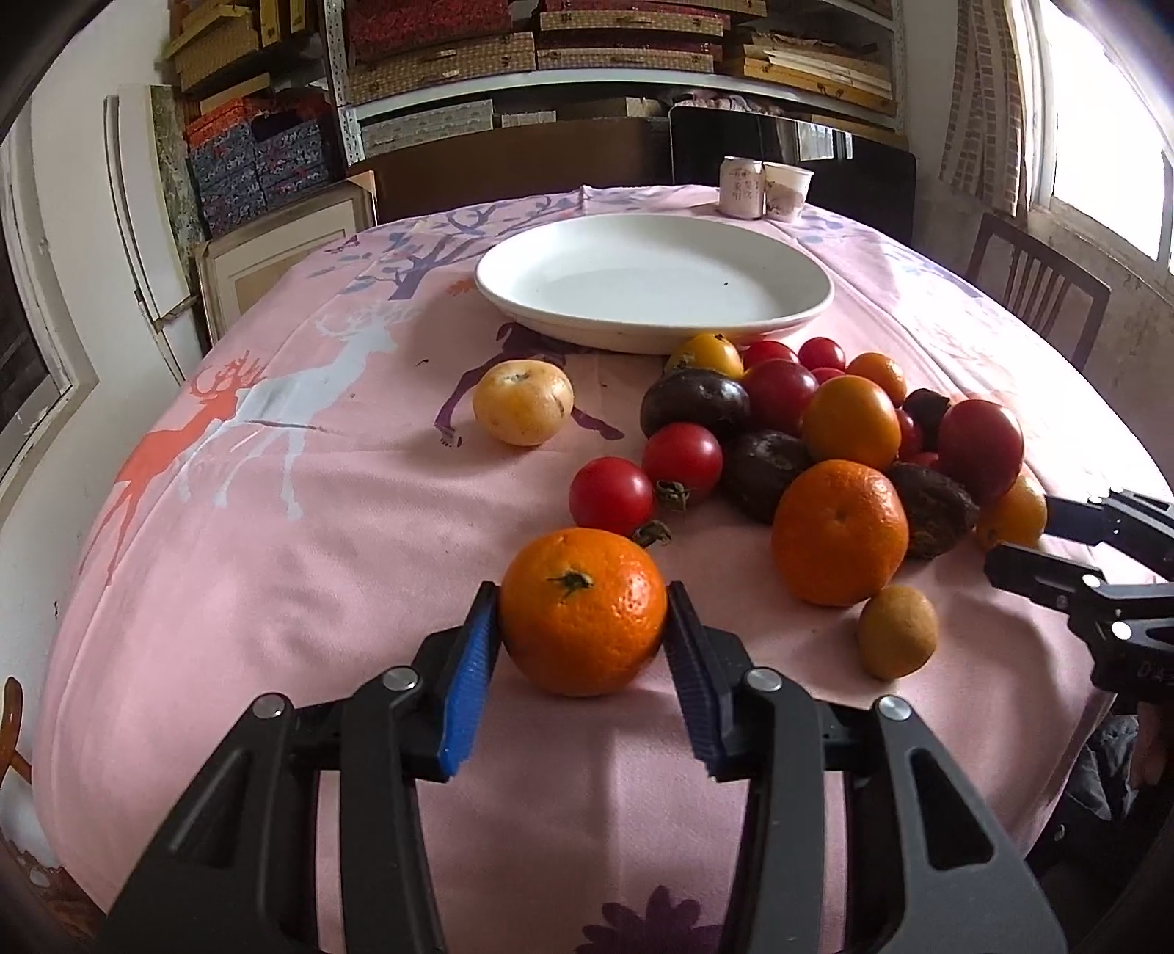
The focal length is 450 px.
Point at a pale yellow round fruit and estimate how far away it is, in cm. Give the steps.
Location: (523, 402)
Edges: (472, 403), (574, 403)
Size in the image = 574 - 472 = 102 px
True size ≈ 4.4 cm
Depth = focal length × true size / size in the image = 450 × 4.4 / 102 = 19.4 cm
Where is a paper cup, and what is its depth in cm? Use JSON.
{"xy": [789, 183], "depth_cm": 47.6}
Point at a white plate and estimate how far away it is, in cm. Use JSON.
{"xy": [637, 282], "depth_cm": 32.3}
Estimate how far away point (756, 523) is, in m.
0.160
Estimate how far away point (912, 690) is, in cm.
9.9
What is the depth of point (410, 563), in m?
0.158
